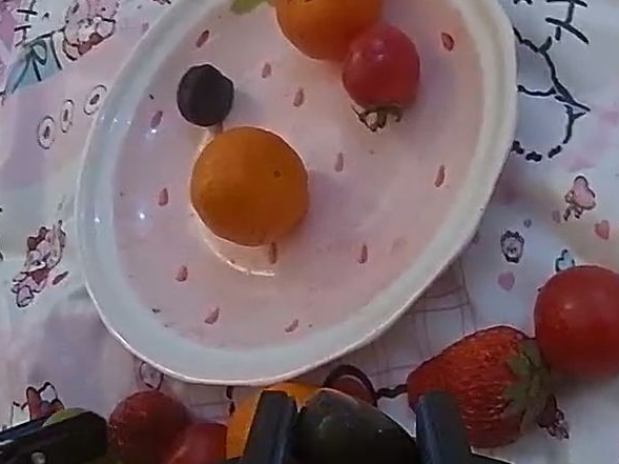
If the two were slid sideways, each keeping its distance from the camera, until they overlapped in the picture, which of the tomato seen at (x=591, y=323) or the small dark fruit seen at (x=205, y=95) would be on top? The tomato.
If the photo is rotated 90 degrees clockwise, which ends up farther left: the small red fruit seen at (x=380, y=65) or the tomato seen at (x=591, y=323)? The tomato.
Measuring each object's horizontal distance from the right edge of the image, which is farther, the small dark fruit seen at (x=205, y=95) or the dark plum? The small dark fruit.
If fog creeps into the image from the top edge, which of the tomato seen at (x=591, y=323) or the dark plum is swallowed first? The tomato.
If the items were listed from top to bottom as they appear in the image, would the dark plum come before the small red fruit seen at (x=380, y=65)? No.
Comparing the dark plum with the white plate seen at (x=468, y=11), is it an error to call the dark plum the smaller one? No.
